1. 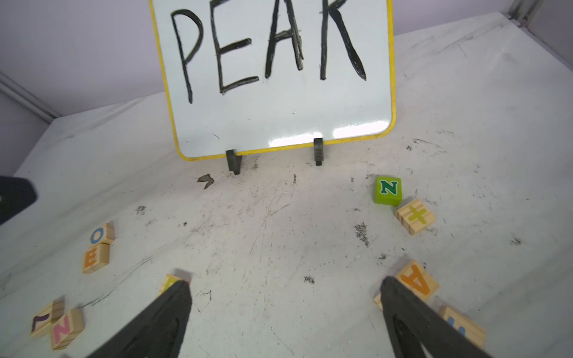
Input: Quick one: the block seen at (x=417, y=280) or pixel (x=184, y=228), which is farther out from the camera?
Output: pixel (x=184, y=228)
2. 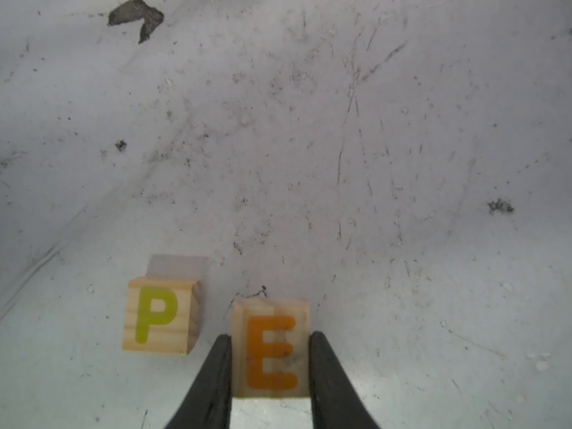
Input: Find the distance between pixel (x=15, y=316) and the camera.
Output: ~0.116 m
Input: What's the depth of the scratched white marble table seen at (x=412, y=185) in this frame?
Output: ~0.131 m
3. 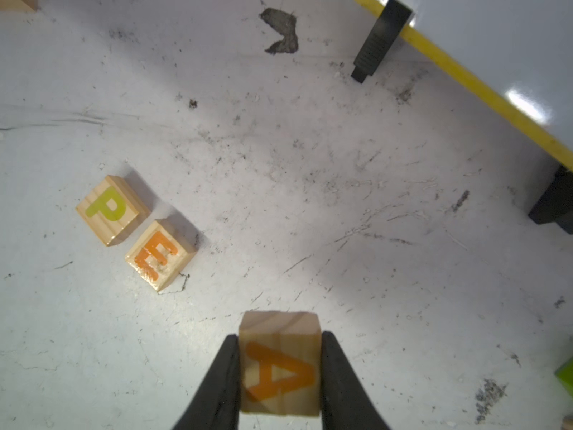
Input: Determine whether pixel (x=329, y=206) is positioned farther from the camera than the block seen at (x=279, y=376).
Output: yes
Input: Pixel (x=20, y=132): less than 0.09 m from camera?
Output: no
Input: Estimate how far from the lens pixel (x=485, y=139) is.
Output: ~0.157 m
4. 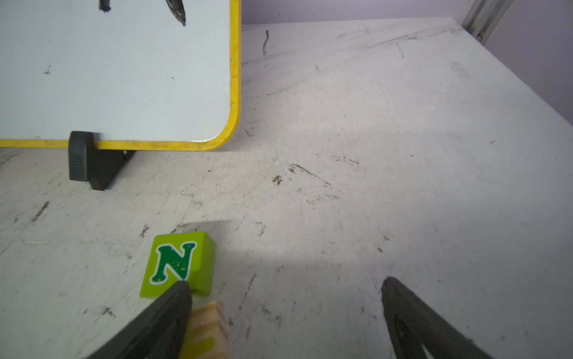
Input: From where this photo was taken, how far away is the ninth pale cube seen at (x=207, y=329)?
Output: ~0.091 m
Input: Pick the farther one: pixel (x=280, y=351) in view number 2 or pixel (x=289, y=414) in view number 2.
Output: pixel (x=289, y=414) in view number 2
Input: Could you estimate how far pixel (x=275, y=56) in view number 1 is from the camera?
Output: ~0.293 m
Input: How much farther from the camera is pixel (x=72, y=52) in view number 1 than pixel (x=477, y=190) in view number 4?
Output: 0.316 m
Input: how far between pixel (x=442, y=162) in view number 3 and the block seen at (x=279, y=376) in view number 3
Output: ~0.151 m
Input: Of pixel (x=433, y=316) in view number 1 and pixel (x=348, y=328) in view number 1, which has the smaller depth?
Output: pixel (x=433, y=316) in view number 1
